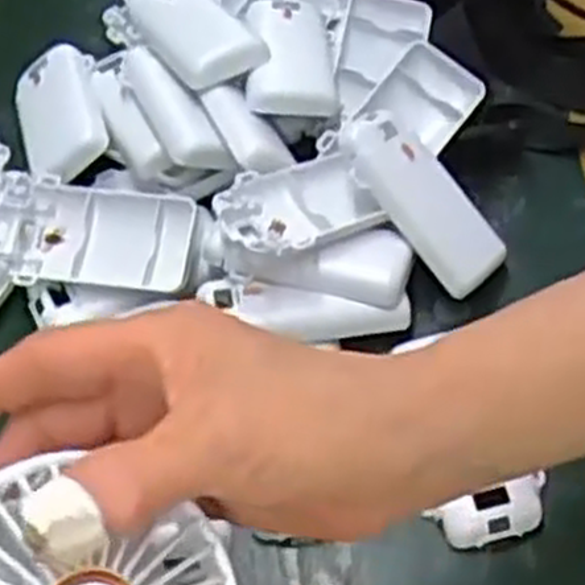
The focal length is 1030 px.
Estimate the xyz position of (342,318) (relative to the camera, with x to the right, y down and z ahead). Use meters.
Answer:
(0.022, 0.011, 0.455)

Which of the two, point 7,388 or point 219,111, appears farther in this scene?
point 219,111

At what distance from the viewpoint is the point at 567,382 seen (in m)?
0.31

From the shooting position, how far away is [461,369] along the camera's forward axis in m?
0.30

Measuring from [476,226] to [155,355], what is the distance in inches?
9.22

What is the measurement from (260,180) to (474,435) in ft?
0.69

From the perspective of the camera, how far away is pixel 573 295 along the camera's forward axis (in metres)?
0.33

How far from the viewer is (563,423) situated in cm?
31.5

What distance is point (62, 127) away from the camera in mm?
530

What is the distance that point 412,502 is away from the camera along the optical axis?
28.9cm

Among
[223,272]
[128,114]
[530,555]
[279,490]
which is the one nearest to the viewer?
[279,490]

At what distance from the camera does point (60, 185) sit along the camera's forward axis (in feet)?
1.60

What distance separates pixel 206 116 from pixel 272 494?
261mm

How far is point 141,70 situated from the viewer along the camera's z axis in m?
0.52

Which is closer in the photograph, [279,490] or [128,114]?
[279,490]

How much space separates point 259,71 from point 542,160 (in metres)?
0.15

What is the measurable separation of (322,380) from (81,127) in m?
0.29

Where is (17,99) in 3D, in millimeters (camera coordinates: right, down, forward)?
(-146, -103, 558)

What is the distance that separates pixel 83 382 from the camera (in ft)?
0.97

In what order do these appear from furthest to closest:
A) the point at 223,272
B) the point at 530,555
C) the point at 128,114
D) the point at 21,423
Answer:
the point at 128,114
the point at 223,272
the point at 530,555
the point at 21,423

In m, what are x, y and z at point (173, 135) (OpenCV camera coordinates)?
(-0.056, -0.075, 0.492)

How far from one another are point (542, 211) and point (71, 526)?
12.77 inches
